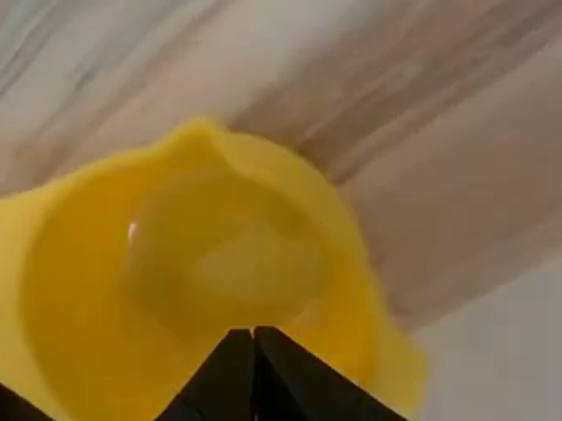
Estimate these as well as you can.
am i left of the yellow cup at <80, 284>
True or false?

false

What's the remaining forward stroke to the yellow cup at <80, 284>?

3.0cm

